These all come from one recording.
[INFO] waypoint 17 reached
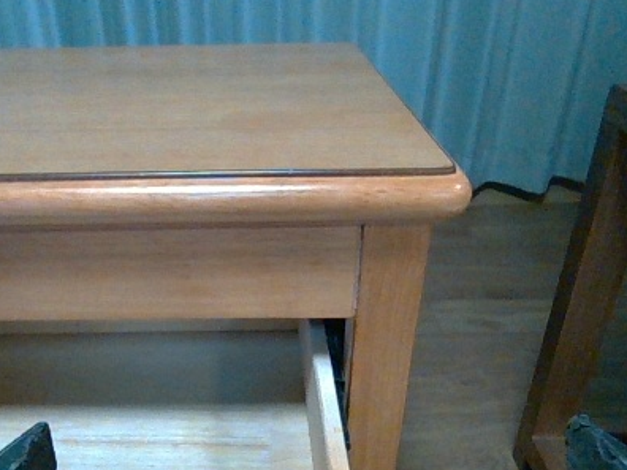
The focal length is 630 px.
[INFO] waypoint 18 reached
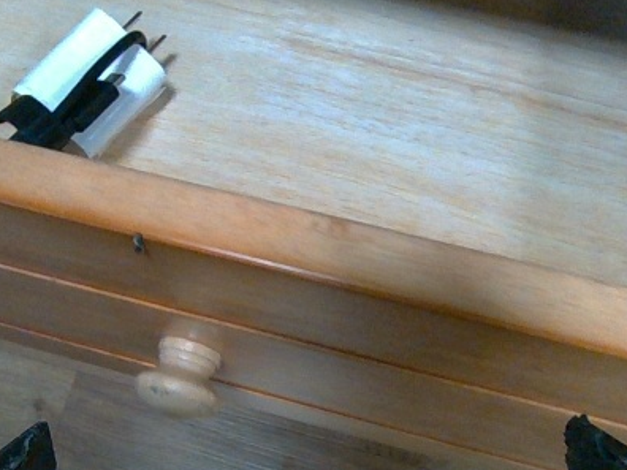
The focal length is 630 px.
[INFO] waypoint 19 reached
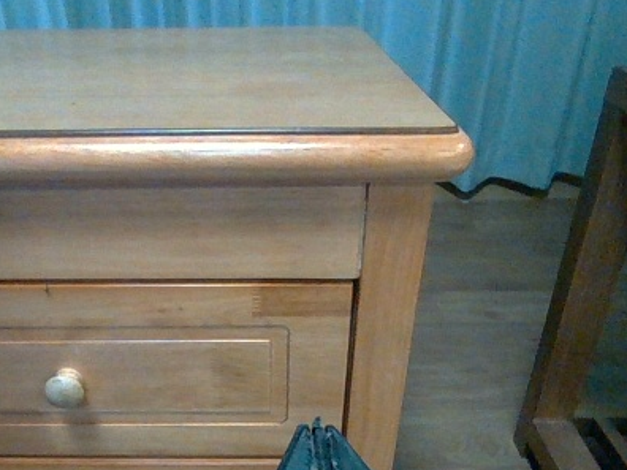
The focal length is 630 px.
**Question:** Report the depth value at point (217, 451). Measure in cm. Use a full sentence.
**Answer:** Point (217, 451) has a depth from the camera of 44.6cm.

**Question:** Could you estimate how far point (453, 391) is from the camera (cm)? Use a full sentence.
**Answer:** The depth of point (453, 391) is 102.3cm.

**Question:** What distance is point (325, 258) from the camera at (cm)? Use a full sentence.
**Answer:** The z-distance from the camera to point (325, 258) is 38.6cm.

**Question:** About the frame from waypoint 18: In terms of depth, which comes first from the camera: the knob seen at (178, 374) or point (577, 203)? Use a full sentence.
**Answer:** The nearer to the camera, of the knob seen at (178, 374) and point (577, 203), is the knob seen at (178, 374).

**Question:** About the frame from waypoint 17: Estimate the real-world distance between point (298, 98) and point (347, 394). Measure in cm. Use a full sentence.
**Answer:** Point (298, 98) and point (347, 394) sit about 22.7cm from each other.

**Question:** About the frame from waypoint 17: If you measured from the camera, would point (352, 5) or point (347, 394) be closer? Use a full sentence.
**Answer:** Looking at point (352, 5) and point (347, 394), what sits nearer the lens is point (347, 394).

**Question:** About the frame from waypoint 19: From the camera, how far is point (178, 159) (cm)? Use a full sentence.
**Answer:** Relative to the camera, point (178, 159) sits at a depth of 33.8cm.

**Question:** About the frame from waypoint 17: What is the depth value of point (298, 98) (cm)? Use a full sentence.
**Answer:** The z-distance from the camera to point (298, 98) is 49.5cm.

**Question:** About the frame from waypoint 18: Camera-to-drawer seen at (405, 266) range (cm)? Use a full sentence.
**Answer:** From where the picture was taken, the drawer seen at (405, 266) is about 11.7cm away.

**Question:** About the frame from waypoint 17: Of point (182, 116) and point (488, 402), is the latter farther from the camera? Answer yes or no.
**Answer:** yes

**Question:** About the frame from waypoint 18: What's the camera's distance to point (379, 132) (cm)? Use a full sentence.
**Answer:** Looking through the camera, point (379, 132) is about 25.8cm away.

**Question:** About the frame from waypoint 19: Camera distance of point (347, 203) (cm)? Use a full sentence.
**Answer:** Point (347, 203) appears at a camera distance of 37.1cm.

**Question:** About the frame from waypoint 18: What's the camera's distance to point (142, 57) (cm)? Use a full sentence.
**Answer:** Along the camera's viewing axis, point (142, 57) is 23.9cm out.

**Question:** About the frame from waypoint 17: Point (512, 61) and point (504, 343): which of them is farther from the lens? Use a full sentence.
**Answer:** In terms of distance to the camera, between point (512, 61) and point (504, 343) the larger belongs to point (512, 61).

